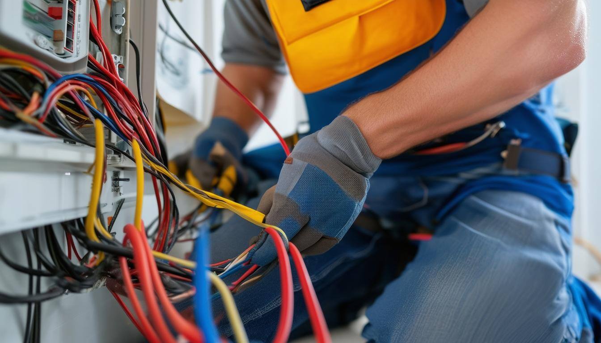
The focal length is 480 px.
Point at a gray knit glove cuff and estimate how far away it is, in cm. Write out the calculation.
Position in the image: (349, 146)
Endpoints: (328, 125), (375, 171)
Span in pixels = √((375 − 328)² + (171 − 125)²) = 66 px
Actual span ≈ 8.0 cm
Distance = focal length × actual span / span in pixels = 480 × 8.0 / 66 = 58.2 cm
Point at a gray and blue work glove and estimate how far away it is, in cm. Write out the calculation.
Position in the image: (318, 190)
Endpoints: (263, 265), (358, 128)
Span in pixels = √((358 − 263)² + (265 − 128)²) = 167 px
Actual span ≈ 19.6 cm
Distance = focal length × actual span / span in pixels = 480 × 19.6 / 167 = 56.3 cm
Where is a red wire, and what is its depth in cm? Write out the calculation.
Position in the image: (232, 86)
Endpoints: (165, 8), (289, 153)
Span in pixels = √((289 − 165)² + (153 − 8)²) = 191 px
Actual span ≈ 28.1 cm
Distance = focal length × actual span / span in pixels = 480 × 28.1 / 191 = 70.6 cm
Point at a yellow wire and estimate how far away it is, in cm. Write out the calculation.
Position in the image: (219, 201)
Endpoints: (145, 159), (285, 233)
Span in pixels = √((285 − 145)² + (233 − 159)²) = 158 px
Actual span ≈ 17.5 cm
Distance = focal length × actual span / span in pixels = 480 × 17.5 / 158 = 53.2 cm
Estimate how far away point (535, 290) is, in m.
0.645
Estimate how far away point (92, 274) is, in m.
0.462
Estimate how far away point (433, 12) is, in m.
0.699
